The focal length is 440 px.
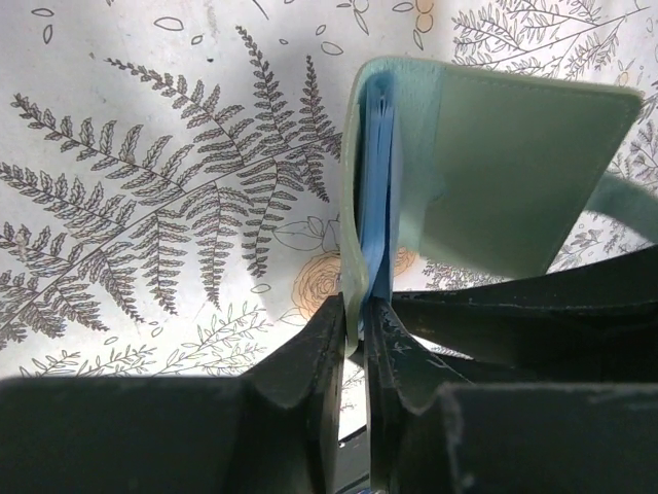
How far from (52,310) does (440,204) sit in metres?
0.15

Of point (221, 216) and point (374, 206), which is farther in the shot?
point (221, 216)

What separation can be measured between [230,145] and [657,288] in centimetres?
15.0

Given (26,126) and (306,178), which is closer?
(26,126)

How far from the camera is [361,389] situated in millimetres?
264

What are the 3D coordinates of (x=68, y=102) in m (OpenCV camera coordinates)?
(-0.081, -0.045, 0.143)

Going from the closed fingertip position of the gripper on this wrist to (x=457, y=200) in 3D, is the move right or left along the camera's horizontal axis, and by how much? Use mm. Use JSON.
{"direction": "right", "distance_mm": 40}

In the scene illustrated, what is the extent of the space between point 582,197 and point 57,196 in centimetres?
17.8

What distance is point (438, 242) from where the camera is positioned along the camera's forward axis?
181mm

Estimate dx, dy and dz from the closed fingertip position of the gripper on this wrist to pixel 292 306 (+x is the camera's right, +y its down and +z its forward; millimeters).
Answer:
(-27, 8, 67)

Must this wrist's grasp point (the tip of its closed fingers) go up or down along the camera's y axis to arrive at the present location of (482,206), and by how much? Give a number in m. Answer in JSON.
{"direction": "up", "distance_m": 0.036}

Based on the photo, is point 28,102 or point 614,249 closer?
point 28,102

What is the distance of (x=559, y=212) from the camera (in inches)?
6.07

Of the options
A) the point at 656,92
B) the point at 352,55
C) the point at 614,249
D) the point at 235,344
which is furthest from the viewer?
the point at 614,249

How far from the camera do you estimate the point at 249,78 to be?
0.17m

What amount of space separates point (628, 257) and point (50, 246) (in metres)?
0.19

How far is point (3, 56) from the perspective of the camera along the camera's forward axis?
0.13 meters

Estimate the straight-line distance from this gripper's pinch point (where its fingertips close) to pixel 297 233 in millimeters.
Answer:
63

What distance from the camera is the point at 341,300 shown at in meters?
0.14

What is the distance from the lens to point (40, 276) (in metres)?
0.16

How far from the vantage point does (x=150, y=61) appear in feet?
0.49

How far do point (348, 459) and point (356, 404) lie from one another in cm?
4.5

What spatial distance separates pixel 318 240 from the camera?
207mm

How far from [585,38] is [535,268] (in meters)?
0.15

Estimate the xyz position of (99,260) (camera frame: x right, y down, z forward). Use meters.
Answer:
(-0.083, 0.005, 0.166)

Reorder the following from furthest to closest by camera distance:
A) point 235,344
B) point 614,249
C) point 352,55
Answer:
point 614,249 > point 235,344 > point 352,55

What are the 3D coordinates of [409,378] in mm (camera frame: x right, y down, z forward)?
(15, 24, 78)
